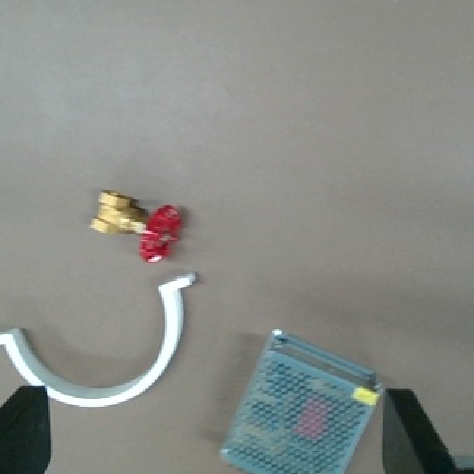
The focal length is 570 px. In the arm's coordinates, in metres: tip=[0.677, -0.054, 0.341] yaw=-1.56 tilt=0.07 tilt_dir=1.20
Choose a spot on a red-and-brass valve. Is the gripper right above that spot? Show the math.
Red-and-brass valve: pixel (141, 226)
Going straight down, the gripper lands at: (264, 249)
Offset right in the picture ~ -0.104 m
Offset up in the picture ~ 0.025 m
Picture right, in the arm's axes = (cos(yaw), sin(yaw)) = (cos(-1.56), sin(-1.56)) = (0.011, -1.000)
Picture up, in the arm's axes = (-sin(yaw), cos(yaw)) = (1.000, 0.011)
Move = offset right * picture right + offset up * picture up = -0.104 * (0.011, -1.000) + 0.025 * (1.000, 0.011) = (0.024, 0.104) m
Goal = tip + move = (0.677, -0.054) + (0.024, 0.104) = (0.701, 0.050) m
Length of the move = sqrt(0.024**2 + 0.104**2) = 0.107 m
Lined up (within 0.02 m)? 0.107 >= 0.02, so no
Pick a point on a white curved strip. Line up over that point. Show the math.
White curved strip: pixel (97, 397)
Going straight down, the gripper lands at: (264, 249)
Offset right in the picture ~ -0.155 m
Offset up in the picture ~ -0.131 m
Picture right, in the arm's axes = (cos(yaw), sin(yaw)) = (cos(-1.56), sin(-1.56)) = (0.011, -1.000)
Picture up, in the arm's axes = (-sin(yaw), cos(yaw)) = (1.000, 0.011)
Move = offset right * picture right + offset up * picture up = -0.155 * (0.011, -1.000) + (-0.131) * (1.000, 0.011) = (-0.133, 0.154) m
Goal = tip + move = (0.677, -0.054) + (-0.133, 0.154) = (0.544, 0.100) m
Length of the move = sqrt((-0.133)**2 + 0.154**2) = 0.203 m
Lined up before moving (within 0.02 m)? 0.203 >= 0.02, so no
